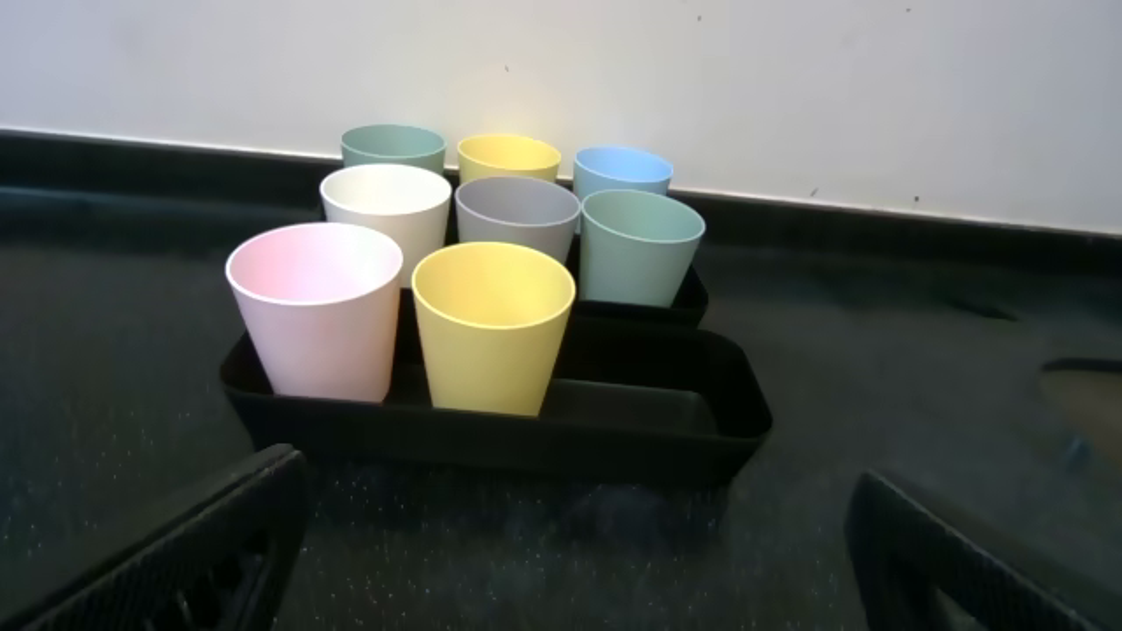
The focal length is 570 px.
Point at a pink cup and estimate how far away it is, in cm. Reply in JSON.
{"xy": [316, 314], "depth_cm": 23.1}
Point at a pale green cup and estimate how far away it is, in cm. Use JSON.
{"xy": [640, 246], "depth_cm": 31.6}
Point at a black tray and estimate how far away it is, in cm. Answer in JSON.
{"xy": [525, 437], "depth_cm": 25.8}
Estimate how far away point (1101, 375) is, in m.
0.425
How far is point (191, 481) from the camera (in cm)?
25.3
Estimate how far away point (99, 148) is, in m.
0.449
